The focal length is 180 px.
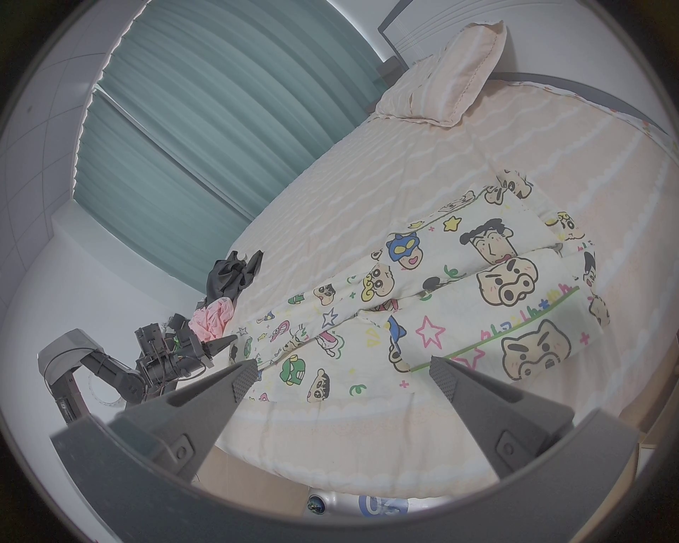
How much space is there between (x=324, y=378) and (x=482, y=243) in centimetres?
22.8

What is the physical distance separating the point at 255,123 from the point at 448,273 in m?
1.678

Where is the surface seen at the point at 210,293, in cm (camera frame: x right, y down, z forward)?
(-53.4, 9.0, 66.4)

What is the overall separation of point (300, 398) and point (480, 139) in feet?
1.756

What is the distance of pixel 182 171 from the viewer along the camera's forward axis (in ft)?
4.005

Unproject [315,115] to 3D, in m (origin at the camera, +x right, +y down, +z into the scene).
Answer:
(-0.178, -1.202, 1.141)

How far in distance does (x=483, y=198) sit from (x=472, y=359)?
17.2 cm

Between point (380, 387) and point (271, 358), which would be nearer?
point (380, 387)

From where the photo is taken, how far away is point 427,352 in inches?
5.19

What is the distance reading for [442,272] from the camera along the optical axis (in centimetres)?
16.8

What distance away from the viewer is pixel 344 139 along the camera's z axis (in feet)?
3.231

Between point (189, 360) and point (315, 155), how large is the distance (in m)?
1.564

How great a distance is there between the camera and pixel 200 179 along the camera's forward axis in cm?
131.3

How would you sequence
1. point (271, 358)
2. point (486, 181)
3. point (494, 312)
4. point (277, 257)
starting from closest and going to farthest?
point (494, 312) < point (486, 181) < point (271, 358) < point (277, 257)

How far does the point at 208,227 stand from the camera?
1.641 metres

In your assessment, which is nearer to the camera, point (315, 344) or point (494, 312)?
point (494, 312)

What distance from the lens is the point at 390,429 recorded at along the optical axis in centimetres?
13.6

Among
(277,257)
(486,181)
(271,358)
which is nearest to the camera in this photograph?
(486,181)

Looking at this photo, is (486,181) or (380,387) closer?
(380,387)

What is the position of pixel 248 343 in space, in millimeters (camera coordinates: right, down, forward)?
(-198, 156, 362)

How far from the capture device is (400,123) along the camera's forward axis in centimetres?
52.7

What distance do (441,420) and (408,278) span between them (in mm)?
141

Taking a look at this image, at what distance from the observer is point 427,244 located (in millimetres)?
190
